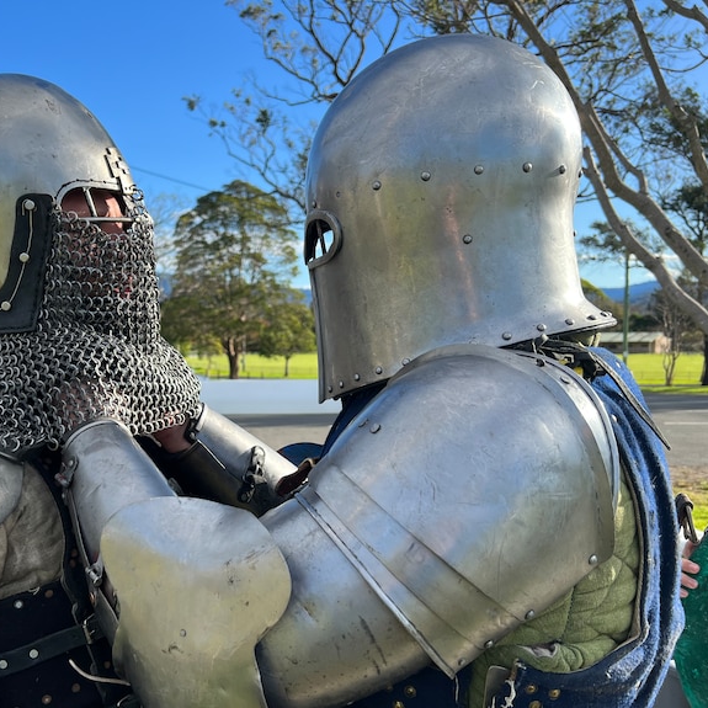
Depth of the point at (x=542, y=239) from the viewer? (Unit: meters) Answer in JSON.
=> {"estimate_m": 0.968}
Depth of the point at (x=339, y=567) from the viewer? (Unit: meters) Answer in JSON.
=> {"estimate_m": 0.813}
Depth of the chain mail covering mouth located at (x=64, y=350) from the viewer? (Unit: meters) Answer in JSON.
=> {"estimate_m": 1.120}
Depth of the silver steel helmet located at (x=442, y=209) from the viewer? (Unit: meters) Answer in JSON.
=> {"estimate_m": 0.949}
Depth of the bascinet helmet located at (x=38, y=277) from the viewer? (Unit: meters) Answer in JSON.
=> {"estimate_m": 1.128}
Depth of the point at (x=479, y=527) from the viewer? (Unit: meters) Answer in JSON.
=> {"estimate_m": 0.798}
